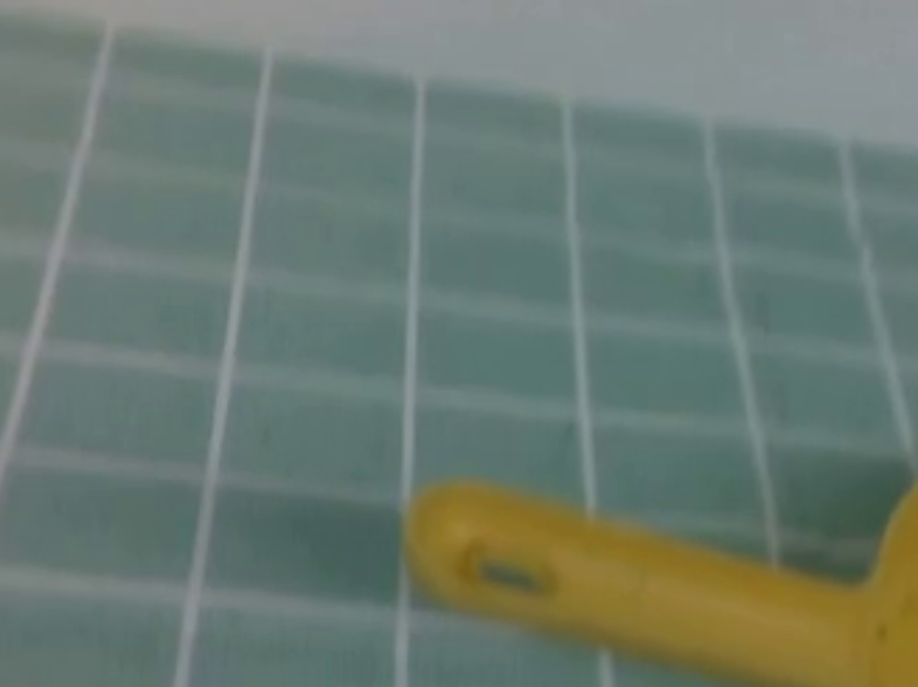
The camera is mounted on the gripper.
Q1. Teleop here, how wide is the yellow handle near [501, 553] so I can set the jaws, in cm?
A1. 2.7 cm

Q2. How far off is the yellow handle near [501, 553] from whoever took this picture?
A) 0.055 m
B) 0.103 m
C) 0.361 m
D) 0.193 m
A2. C

